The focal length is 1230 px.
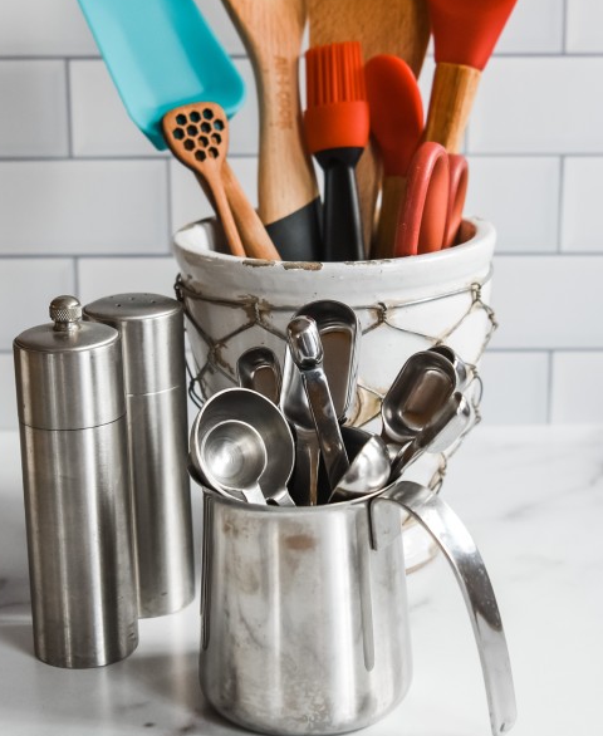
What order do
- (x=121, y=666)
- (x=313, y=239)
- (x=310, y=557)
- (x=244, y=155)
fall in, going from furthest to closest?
(x=244, y=155)
(x=313, y=239)
(x=121, y=666)
(x=310, y=557)

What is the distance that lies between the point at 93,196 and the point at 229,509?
0.47 m

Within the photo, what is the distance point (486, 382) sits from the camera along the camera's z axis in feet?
3.44

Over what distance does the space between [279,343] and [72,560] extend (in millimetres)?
171

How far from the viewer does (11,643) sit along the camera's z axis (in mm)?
737

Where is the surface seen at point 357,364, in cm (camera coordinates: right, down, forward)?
(3, 0, 67)

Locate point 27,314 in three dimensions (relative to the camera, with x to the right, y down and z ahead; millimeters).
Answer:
(-231, -45, 1042)

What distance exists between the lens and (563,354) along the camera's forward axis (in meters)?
1.05

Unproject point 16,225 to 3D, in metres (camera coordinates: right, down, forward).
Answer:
(-0.24, -0.12, 1.02)

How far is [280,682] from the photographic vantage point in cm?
62

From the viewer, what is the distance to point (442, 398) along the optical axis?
0.65 m

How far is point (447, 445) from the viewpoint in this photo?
2.06 feet

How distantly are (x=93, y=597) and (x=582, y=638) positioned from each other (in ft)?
0.93

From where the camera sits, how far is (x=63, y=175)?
3.30 feet

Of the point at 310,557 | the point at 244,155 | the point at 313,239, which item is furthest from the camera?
the point at 244,155

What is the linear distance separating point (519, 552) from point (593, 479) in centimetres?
14

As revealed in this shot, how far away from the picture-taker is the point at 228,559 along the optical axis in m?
0.62

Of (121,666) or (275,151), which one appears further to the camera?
(275,151)

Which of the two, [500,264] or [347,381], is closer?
[347,381]

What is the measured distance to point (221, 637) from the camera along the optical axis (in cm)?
64

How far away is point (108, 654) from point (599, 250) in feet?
1.78

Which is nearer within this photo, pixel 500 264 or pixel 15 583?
pixel 15 583

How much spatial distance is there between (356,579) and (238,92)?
0.38 meters
